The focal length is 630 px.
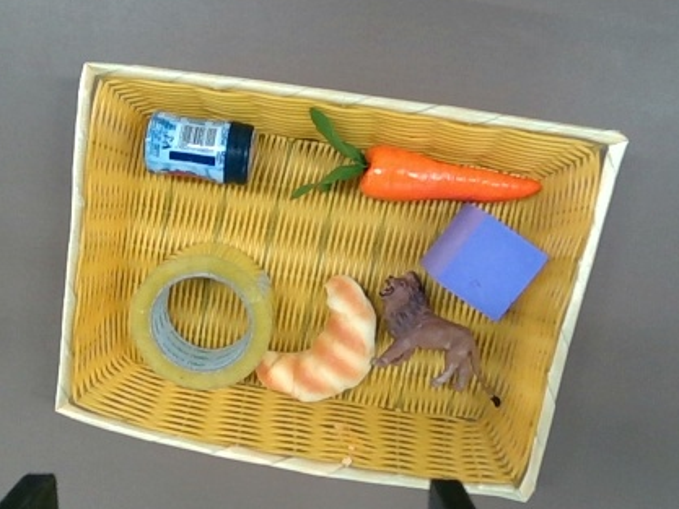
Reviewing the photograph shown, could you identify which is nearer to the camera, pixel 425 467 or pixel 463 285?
pixel 463 285

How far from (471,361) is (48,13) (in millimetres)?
442

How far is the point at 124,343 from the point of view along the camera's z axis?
1.765 feet

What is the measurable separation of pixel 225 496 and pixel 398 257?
0.887ft

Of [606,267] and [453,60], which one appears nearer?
[453,60]

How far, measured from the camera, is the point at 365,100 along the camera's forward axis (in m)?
0.439

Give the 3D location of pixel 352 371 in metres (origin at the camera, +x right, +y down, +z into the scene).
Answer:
(0.010, 0.093, 0.503)

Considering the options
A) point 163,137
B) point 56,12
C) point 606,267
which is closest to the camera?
point 163,137

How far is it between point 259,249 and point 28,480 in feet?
1.281

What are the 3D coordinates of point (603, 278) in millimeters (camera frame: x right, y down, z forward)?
(215, 20, 532)

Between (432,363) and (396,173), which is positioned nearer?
(396,173)

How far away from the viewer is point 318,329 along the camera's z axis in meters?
0.535

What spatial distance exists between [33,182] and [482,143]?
363 mm

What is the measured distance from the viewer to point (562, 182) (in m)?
0.494

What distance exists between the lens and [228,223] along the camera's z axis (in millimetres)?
518

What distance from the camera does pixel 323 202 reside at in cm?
51.5

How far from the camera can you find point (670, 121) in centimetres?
51.0

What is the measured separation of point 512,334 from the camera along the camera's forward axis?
0.528m

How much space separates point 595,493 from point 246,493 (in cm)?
31.0

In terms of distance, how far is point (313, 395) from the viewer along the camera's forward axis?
51.3 centimetres

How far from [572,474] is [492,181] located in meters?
0.273

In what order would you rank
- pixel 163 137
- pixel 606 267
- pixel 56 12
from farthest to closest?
pixel 606 267
pixel 56 12
pixel 163 137

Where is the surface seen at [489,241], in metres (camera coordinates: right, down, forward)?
(0.107, -0.009, 0.465)
